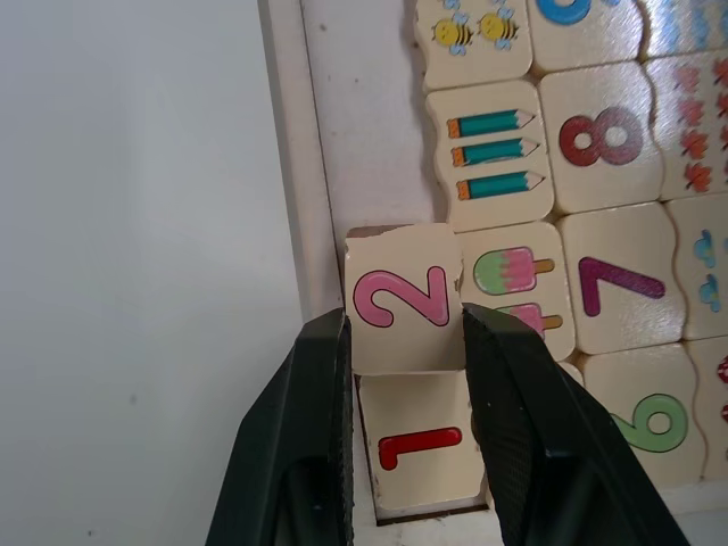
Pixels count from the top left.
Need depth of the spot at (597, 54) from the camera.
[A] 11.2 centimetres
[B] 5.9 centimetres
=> A
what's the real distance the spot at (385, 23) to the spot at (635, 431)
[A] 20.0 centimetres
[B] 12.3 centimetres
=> B
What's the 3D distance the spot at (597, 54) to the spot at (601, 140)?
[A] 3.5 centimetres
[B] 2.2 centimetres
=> B
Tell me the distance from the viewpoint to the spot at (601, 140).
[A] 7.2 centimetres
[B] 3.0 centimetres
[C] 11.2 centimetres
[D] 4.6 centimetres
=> C
